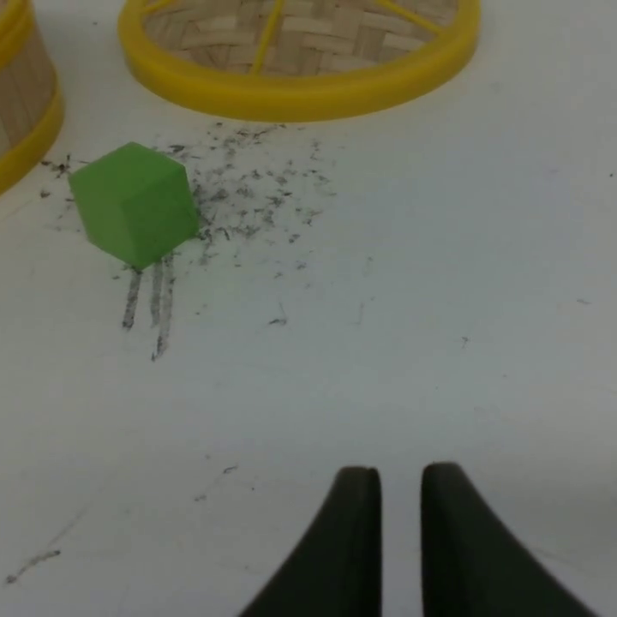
is the cube thinner than 7 centimetres across
Answer:
Yes
depth from camera for the cube
(Unit: cm)
Answer:
Approximately 30.6 centimetres
